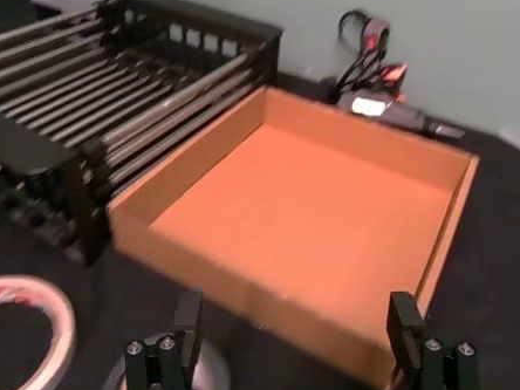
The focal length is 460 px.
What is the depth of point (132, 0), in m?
0.484
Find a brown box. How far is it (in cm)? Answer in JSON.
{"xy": [301, 219], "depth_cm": 35.0}
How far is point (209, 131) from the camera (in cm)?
37.0
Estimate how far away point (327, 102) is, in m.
0.503
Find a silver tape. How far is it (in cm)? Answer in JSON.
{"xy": [212, 381], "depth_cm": 23.9}
